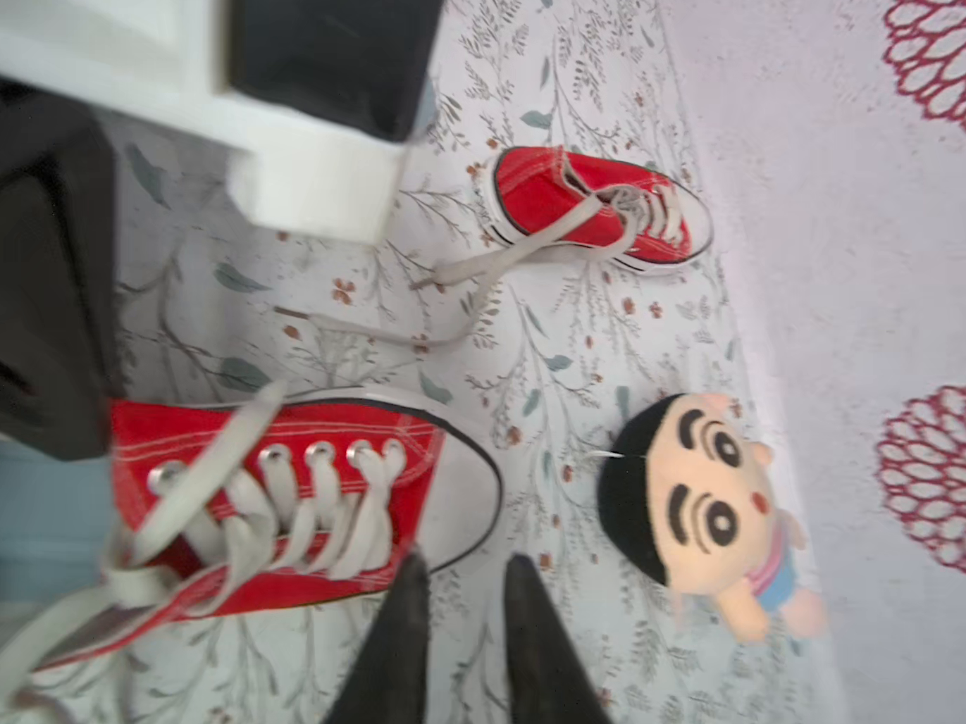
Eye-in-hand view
From the end effector fingertips to the shoe at column 263, row 504 it is 8.6cm.
